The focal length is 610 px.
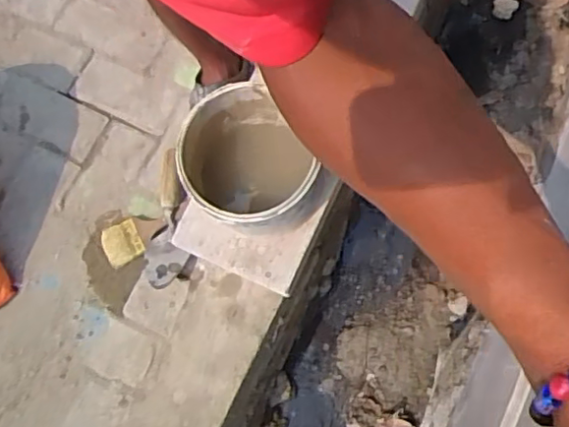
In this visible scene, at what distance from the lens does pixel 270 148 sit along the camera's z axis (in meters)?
0.852

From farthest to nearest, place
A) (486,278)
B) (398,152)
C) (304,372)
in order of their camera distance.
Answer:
(304,372) > (398,152) > (486,278)

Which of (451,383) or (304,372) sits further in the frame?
(304,372)

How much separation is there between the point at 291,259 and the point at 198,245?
0.450ft

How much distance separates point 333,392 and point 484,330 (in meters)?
0.452

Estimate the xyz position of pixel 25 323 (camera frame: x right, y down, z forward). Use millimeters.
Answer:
(-420, 177, 1015)

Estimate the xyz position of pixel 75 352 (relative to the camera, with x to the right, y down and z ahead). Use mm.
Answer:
(-337, 224, 1010)

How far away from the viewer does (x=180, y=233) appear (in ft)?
2.961

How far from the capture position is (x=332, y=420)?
1.266 meters

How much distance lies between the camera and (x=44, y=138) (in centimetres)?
108.3

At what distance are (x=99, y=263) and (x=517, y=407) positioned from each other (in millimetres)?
693

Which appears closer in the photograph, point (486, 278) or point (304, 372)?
point (486, 278)

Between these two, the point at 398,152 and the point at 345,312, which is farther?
the point at 345,312

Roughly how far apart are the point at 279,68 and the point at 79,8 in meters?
0.975

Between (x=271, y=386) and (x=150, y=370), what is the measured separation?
0.928ft

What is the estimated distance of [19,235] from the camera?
1033mm

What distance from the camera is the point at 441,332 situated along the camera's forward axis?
50.04 inches

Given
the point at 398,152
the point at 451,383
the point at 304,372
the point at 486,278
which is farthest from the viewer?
the point at 304,372

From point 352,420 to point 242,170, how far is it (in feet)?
2.153

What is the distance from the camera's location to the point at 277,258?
0.888 meters

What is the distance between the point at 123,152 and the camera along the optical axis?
3.596 ft

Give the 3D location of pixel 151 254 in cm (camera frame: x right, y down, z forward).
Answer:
(-21.8, 6.7, 102.0)

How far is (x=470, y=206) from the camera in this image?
10.36 inches
